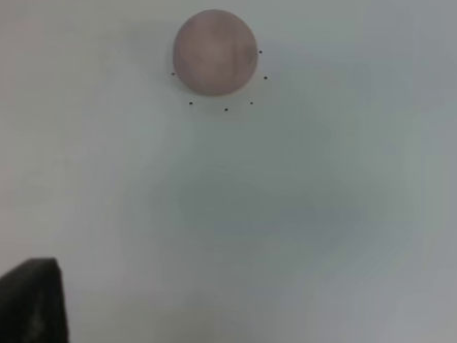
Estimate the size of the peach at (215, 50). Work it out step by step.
Physical size ≈ 6.5 cm
Opposite edges: (215, 9), (215, 95)
Size in the image = 95 − 9 = 86 px
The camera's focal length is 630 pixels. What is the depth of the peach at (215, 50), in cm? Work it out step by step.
Depth = focal length × physical size / size in the image = 630 × 6.5 / 86 = 47.6 cm
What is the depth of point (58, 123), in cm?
47.8
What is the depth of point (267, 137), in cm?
47.7
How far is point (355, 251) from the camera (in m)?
0.42
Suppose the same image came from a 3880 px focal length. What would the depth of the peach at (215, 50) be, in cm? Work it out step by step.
Depth = focal length × physical size / size in the image = 3880 × 6.5 / 86 = 293.3 cm
